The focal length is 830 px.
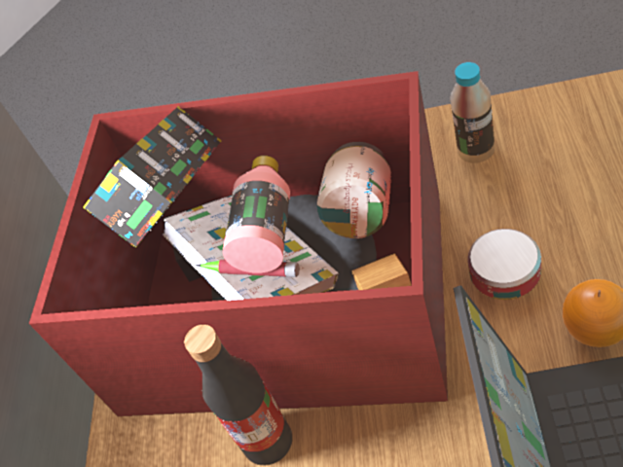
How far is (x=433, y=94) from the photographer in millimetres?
2521

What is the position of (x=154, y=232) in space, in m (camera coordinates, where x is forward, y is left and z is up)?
(1.149, 0.217, 0.002)

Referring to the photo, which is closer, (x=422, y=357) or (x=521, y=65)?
(x=422, y=357)

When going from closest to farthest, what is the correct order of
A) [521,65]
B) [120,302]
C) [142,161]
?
[142,161] → [120,302] → [521,65]

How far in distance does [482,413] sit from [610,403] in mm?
246

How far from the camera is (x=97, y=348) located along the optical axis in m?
0.879

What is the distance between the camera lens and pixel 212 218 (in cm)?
102.9

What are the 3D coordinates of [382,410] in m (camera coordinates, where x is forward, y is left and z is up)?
(0.939, -0.080, -0.199)

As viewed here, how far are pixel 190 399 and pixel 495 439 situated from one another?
1.338 feet

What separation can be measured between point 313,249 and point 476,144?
10.22 inches

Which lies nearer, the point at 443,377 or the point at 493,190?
the point at 443,377

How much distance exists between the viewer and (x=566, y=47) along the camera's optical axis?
2513 mm

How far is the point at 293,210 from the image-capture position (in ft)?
3.530

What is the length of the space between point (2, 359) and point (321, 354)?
1.500 feet

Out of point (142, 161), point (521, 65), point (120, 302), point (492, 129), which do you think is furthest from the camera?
point (521, 65)

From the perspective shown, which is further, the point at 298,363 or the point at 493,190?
the point at 493,190

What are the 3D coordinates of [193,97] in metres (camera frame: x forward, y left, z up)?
(2.775, 0.394, 0.453)

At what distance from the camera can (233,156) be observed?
105.7 cm

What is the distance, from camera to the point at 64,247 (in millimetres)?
909

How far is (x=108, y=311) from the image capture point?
831 millimetres

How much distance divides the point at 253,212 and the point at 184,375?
0.196m

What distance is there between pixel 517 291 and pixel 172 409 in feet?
1.406

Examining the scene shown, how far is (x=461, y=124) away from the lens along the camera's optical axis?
107.5 centimetres
